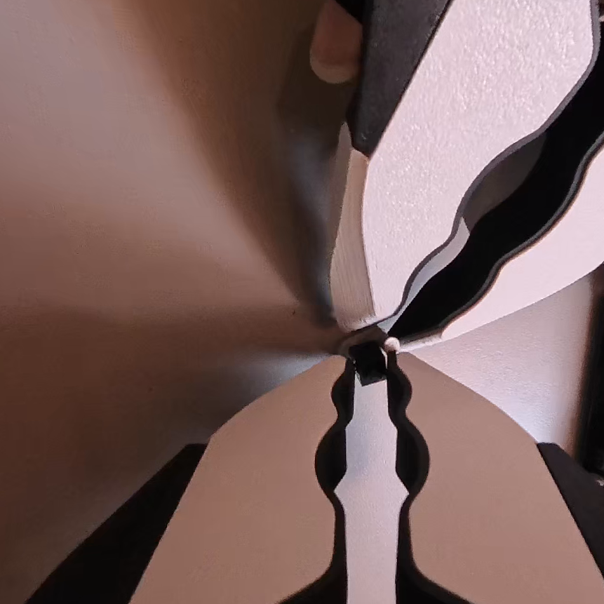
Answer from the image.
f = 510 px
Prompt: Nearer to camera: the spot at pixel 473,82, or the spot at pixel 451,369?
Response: the spot at pixel 473,82

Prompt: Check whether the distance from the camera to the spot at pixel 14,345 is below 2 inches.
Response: no

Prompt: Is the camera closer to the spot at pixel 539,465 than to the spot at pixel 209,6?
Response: yes

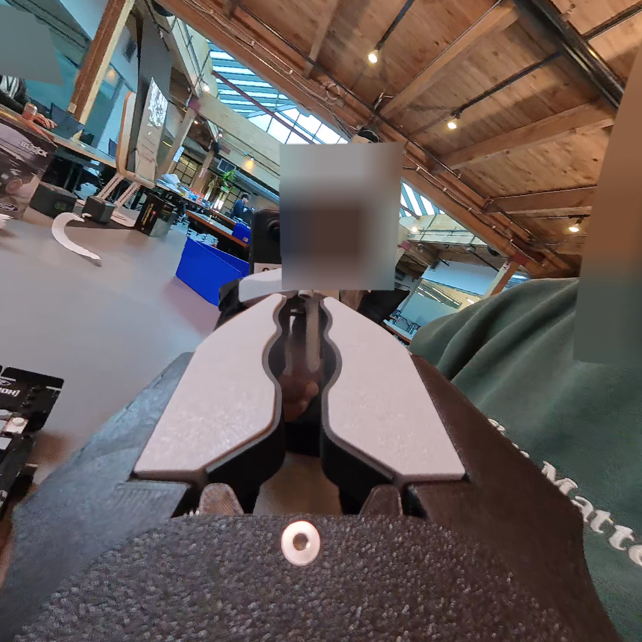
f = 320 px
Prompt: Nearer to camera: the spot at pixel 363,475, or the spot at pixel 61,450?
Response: the spot at pixel 363,475

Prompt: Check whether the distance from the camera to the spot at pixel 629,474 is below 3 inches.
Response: no

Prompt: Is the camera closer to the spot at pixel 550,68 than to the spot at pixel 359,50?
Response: yes

